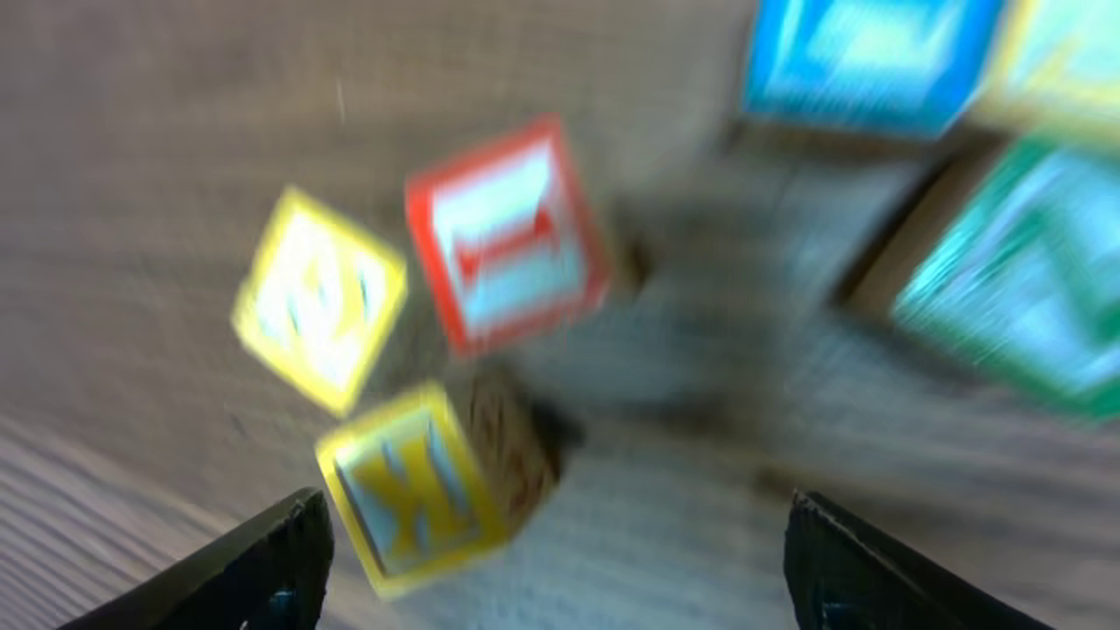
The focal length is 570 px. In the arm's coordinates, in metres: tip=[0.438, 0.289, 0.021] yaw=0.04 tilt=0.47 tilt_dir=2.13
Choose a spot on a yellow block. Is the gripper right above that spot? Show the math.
Yellow block: pixel (1047, 95)
Spot straight below the gripper: (587, 470)
Gap right in the image ≈ 0.068 m
Gap up in the image ≈ 0.064 m
Image right, in the arm's axes = (cos(yaw), sin(yaw)) = (cos(0.04), sin(0.04)) = (0.999, 0.040)
Image up, in the arm's axes = (-sin(yaw), cos(yaw)) = (-0.040, 0.999)
Move = gap right * image right + gap up * image up = 0.068 * (0.999, 0.040) + 0.064 * (-0.040, 0.999) = (0.065, 0.067) m
Goal = tip + move = (0.438, 0.289) + (0.065, 0.067) = (0.503, 0.356) m
Length of the move = sqrt(0.065^2 + 0.067^2) = 0.093 m
Lined up (within 0.02 m)? 0.093 >= 0.02, so no
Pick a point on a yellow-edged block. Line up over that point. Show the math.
Yellow-edged block: pixel (324, 289)
Spot straight below the gripper: (587, 470)
Gap right in the image ≈ -0.044 m
Gap up in the image ≈ 0.039 m
Image right, in the arm's axes = (cos(yaw), sin(yaw)) = (cos(0.04), sin(0.04)) = (0.999, 0.040)
Image up, in the arm's axes = (-sin(yaw), cos(yaw)) = (-0.040, 0.999)
Move = gap right * image right + gap up * image up = -0.044 * (0.999, 0.040) + 0.039 * (-0.040, 0.999) = (-0.046, 0.037) m
Goal = tip + move = (0.438, 0.289) + (-0.046, 0.037) = (0.392, 0.326) m
Length of the move = sqrt((-0.046)^2 + 0.037^2) = 0.059 m
Lined up before moving (within 0.02 m)? 0.059 >= 0.02, so no
